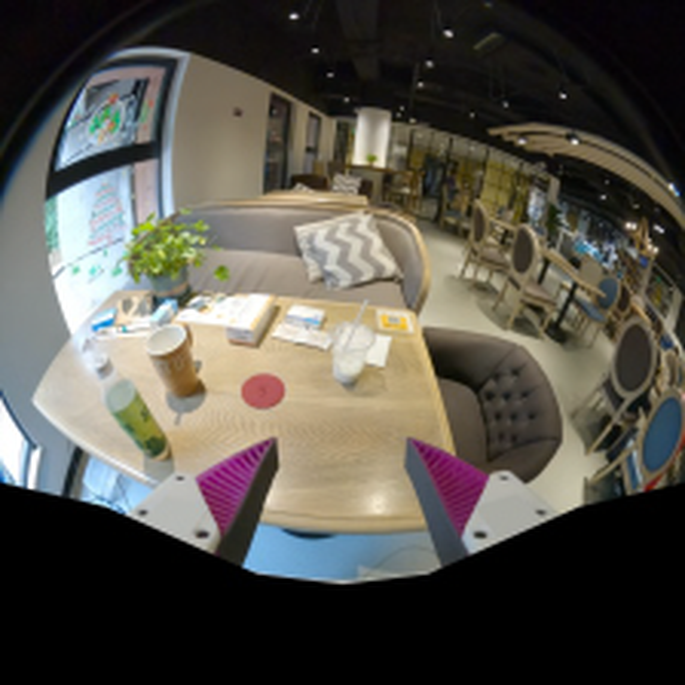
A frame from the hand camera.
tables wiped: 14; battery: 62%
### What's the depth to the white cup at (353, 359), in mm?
511

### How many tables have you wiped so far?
14 tables

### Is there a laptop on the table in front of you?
No

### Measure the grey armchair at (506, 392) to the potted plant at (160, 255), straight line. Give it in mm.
1158

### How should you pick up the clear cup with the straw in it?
Grip its sides gently and keep it upright

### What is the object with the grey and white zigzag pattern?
A cushion

